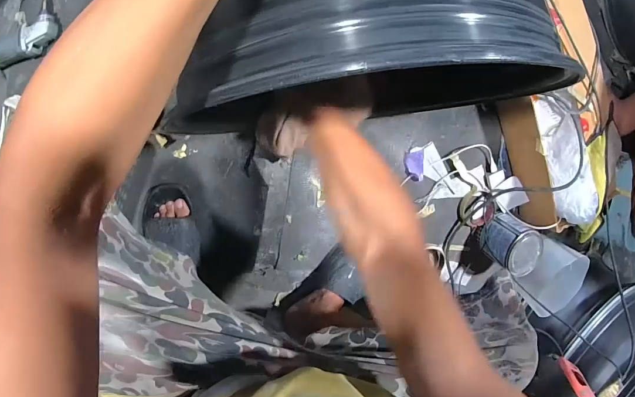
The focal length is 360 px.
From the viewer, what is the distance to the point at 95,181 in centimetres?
15.4

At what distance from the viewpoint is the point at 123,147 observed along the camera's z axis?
0.163 m

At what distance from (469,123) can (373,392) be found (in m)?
0.596

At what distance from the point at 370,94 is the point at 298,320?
1.373 feet

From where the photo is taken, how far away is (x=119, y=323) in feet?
0.922

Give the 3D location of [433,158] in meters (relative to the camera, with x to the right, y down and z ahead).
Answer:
(0.233, -0.076, 0.689)

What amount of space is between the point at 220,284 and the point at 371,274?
460mm

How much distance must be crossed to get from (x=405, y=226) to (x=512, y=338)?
243mm

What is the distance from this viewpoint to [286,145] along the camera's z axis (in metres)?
0.575

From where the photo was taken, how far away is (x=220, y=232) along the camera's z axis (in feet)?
2.202

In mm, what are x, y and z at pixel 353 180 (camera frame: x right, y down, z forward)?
(37, -19, 369)

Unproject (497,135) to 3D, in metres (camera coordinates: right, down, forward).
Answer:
(0.393, -0.127, 0.701)

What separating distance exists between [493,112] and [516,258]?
30.5 centimetres

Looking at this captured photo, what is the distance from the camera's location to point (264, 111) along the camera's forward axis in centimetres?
52.8

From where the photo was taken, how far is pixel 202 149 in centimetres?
62.4

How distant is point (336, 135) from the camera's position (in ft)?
1.262

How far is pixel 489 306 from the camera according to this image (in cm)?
48.3

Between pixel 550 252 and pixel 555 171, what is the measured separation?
0.169m
